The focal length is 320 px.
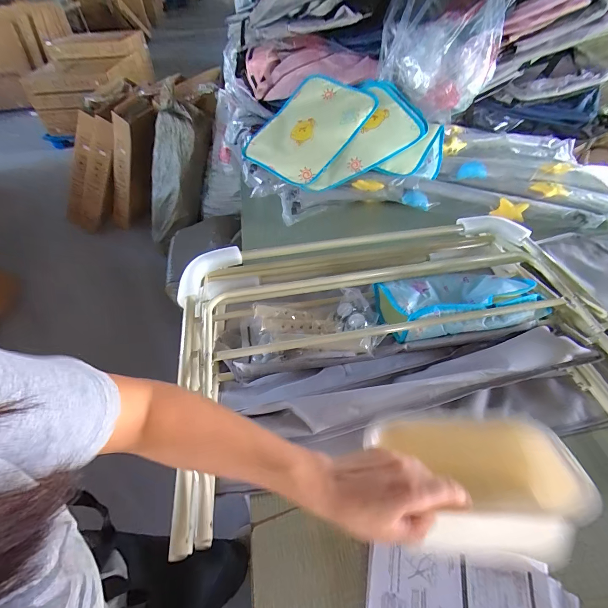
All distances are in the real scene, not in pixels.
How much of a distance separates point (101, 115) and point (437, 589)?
206.2 centimetres

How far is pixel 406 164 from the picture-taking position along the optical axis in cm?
94.4

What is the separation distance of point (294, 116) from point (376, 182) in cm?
38.4

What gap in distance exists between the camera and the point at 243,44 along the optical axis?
124.4 cm

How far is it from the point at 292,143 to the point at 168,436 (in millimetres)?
971

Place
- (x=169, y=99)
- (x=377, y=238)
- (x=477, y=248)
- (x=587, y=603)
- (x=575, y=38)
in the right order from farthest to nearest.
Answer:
(x=169, y=99), (x=575, y=38), (x=477, y=248), (x=377, y=238), (x=587, y=603)

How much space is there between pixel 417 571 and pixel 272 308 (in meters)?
0.45

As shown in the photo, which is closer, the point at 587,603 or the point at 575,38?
the point at 587,603

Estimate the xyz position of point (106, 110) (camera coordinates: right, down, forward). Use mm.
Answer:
(-945, -924, 1535)

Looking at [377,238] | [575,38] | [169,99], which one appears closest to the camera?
[377,238]

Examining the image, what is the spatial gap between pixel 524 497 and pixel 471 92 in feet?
3.79

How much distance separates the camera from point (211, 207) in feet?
6.05

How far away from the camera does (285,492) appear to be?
0.29 metres

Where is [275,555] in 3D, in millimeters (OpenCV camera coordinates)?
(-38, 338, 432)

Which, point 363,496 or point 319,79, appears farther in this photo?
point 319,79

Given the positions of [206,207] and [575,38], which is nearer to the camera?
[575,38]

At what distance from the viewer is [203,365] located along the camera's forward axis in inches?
20.02

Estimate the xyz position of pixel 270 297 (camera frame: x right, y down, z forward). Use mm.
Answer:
(-63, -12, 606)

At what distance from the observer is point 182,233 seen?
1840 millimetres

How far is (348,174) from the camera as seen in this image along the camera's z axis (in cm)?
95.4

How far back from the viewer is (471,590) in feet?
1.31

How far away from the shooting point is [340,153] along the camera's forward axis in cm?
97.3

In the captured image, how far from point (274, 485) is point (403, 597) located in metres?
0.27
